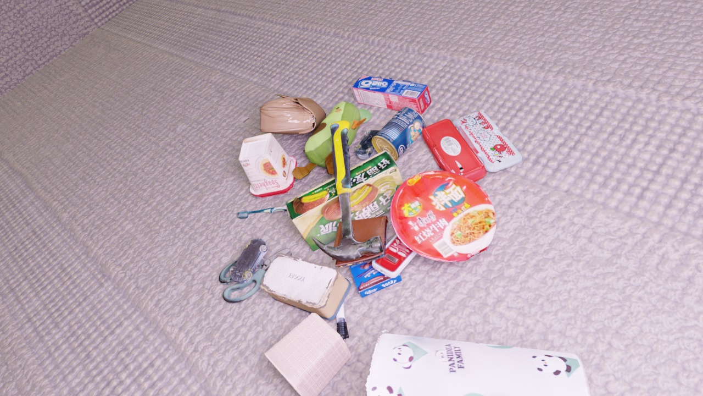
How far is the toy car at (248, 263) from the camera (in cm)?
106.2
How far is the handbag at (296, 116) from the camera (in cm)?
126.6
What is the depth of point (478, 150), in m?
1.074
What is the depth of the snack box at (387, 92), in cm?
128.5
